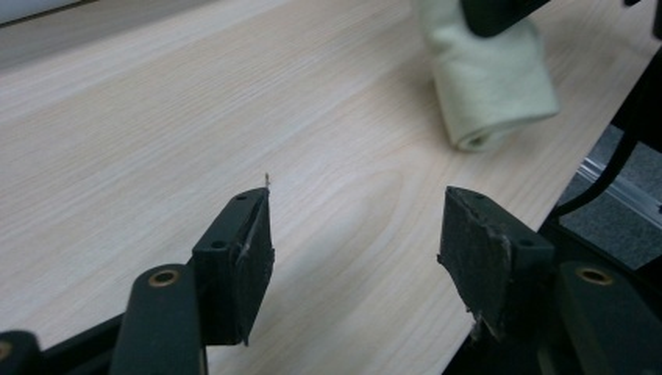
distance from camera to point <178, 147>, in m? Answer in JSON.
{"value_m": 0.148}
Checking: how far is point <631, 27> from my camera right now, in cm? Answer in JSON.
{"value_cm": 27.1}
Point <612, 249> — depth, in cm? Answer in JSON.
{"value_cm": 93.7}
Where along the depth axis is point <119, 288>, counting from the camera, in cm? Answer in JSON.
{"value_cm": 11.6}
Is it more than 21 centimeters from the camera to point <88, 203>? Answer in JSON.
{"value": false}
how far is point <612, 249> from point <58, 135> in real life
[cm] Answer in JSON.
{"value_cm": 121.7}
